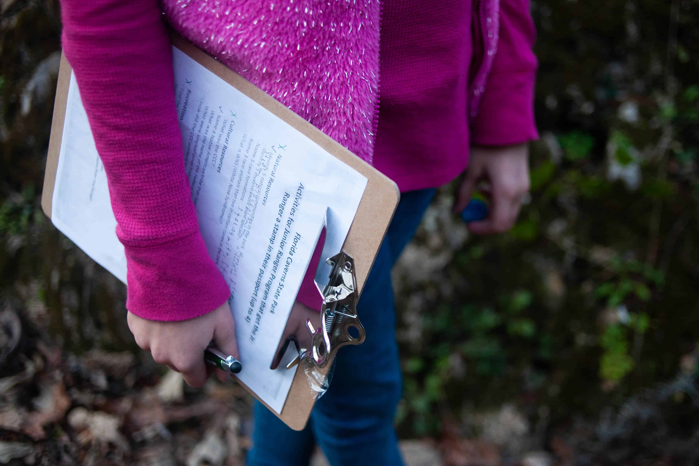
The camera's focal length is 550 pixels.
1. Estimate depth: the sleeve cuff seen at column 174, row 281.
46.1 centimetres
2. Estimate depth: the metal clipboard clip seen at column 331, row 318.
47.0 centimetres
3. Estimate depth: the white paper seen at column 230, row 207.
49.8 centimetres
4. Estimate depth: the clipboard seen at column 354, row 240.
45.4 centimetres
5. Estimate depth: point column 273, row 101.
45.9 centimetres
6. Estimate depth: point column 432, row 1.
52.2 centimetres
